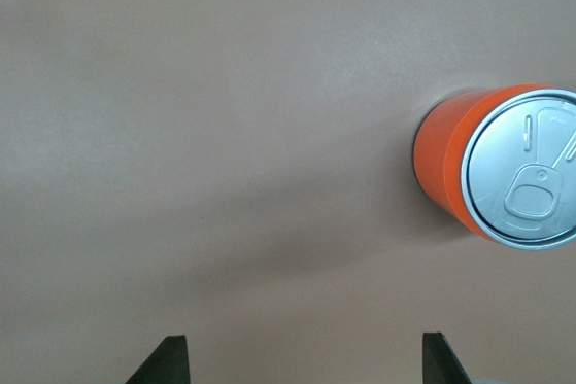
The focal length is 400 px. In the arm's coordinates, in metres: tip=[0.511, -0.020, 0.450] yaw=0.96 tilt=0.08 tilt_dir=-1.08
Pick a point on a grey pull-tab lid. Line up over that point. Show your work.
Grey pull-tab lid: at (543, 161)
Where the gripper would land: (332, 178)
Offset right in the picture ~ 0.218 m
Offset up in the picture ~ 0.045 m
Picture right, in the arm's axes = (cos(yaw), sin(yaw)) = (cos(0.96), sin(0.96)) = (0.574, 0.819)
Picture up, in the arm's axes = (-sin(yaw), cos(yaw)) = (-0.819, 0.574)
Move = offset right * picture right + offset up * picture up = 0.218 * (0.574, 0.819) + 0.045 * (-0.819, 0.574) = (0.088, 0.204) m
Goal = tip + move = (0.511, -0.020) + (0.088, 0.204) = (0.599, 0.184) m
Distance to move = sqrt(0.088**2 + 0.204**2) = 0.222 m
Lined up already (within 0.02 m)? 0.222 >= 0.02, so no
